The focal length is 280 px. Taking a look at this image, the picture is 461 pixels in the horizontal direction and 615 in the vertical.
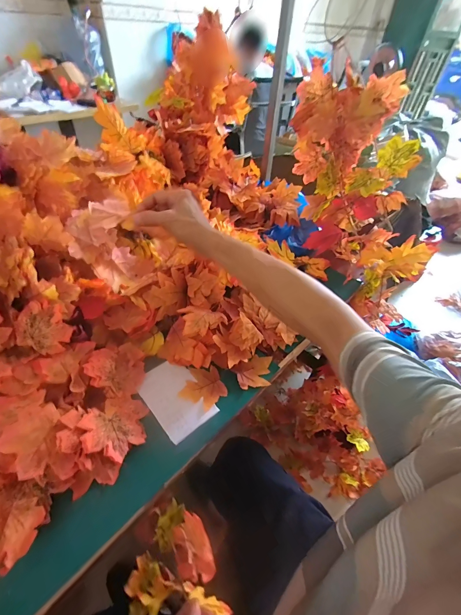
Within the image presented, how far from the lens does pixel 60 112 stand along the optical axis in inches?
63.19

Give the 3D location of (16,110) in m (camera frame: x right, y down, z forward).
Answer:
(-1.178, -1.084, 1.520)

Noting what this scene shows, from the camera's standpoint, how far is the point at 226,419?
47.3 cm

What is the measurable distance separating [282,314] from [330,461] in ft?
2.936

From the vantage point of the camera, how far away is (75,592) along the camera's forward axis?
30.33 inches

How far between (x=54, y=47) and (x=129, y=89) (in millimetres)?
501

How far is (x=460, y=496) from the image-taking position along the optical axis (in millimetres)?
197

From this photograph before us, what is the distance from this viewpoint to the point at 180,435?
0.435 metres

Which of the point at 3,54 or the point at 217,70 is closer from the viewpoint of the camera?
the point at 217,70

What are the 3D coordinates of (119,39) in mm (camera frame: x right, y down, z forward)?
(-746, -1806, 1863)

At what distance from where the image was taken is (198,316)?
48.3cm

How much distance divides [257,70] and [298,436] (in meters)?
2.104

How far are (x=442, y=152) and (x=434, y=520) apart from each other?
2130 mm

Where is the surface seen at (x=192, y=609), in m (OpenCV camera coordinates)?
(-0.050, 0.398, 0.365)

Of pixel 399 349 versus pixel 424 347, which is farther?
pixel 424 347

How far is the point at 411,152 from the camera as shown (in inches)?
23.12

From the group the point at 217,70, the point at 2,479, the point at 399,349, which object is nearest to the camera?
the point at 399,349

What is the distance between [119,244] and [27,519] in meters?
0.475

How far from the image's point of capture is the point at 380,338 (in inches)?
12.31

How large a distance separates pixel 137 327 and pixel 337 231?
520mm

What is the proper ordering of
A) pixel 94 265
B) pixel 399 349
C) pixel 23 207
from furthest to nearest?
pixel 94 265, pixel 23 207, pixel 399 349

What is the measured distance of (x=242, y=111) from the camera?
2.766ft

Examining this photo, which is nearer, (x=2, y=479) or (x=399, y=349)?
(x=399, y=349)
